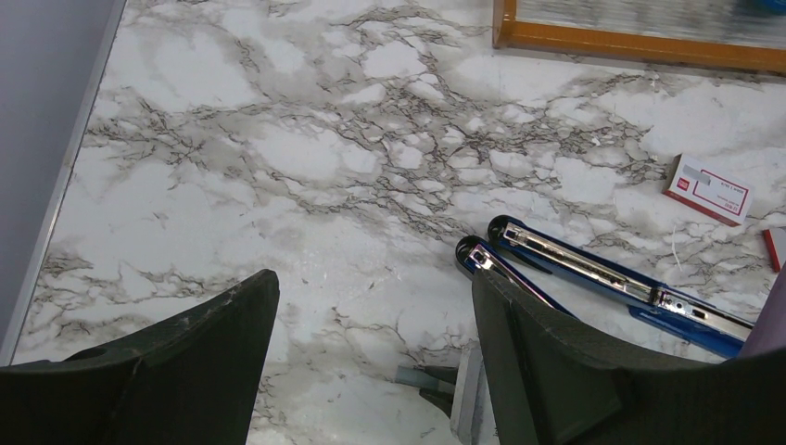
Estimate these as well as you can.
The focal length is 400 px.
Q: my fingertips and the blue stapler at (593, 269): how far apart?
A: 9.1 in.
